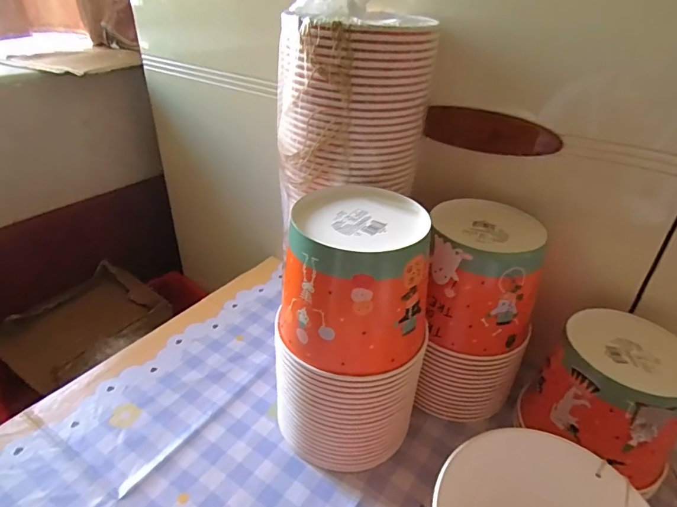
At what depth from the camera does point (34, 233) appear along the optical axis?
872mm

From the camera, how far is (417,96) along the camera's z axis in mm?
465

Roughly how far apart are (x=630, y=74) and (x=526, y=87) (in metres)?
0.199

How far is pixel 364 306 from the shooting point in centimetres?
37.9

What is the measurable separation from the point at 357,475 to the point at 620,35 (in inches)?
36.88

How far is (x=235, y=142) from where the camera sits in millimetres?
1199

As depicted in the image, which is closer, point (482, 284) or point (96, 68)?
point (482, 284)

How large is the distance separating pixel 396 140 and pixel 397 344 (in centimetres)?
22.2

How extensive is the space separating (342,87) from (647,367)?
1.409ft

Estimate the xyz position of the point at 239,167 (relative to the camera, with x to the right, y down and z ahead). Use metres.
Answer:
(-0.281, -0.245, 1.235)

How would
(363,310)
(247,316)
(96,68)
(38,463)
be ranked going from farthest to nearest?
(96,68) → (247,316) → (38,463) → (363,310)

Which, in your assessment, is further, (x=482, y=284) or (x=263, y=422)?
(x=263, y=422)

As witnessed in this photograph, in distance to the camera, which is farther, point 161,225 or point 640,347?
point 161,225

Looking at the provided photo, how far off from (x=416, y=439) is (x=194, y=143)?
906mm

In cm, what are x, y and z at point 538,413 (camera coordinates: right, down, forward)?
(23.3, 18.6, 50.5)

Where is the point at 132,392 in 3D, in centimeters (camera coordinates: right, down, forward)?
(-26.7, 18.1, 56.4)

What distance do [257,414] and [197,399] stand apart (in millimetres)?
82

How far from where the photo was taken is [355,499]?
18.34 inches

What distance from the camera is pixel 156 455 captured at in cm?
49.3

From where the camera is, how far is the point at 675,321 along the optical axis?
0.846 metres

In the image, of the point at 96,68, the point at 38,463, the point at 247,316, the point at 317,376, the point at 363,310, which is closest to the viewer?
the point at 363,310

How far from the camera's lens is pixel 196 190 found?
1176mm

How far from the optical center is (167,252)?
1143 mm
